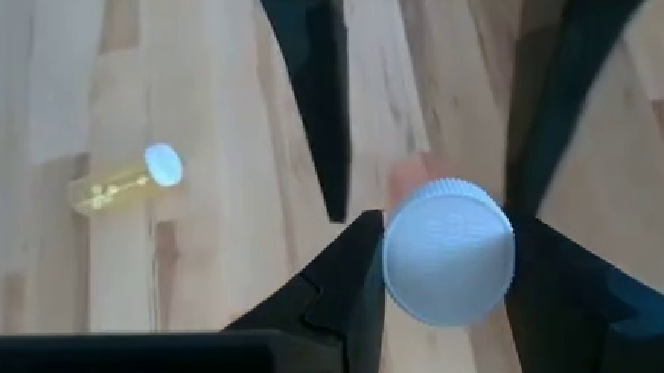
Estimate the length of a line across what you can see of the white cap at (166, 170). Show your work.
Physical size ≈ 2.7 cm
Edges: (155, 143), (173, 185)
Size in pixels = sqrt((173 - 155)^2 + (185 - 143)^2) = 46 px
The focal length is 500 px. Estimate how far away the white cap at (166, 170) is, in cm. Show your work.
Depth = focal length * physical size / size in pixels = 500 * 2.7 / 46 = 29.3 cm
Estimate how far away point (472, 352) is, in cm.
26.4
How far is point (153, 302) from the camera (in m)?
0.291
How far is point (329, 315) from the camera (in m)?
0.062
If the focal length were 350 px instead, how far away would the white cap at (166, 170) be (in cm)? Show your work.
Depth = focal length * physical size / size in pixels = 350 * 2.7 / 46 = 20.5 cm
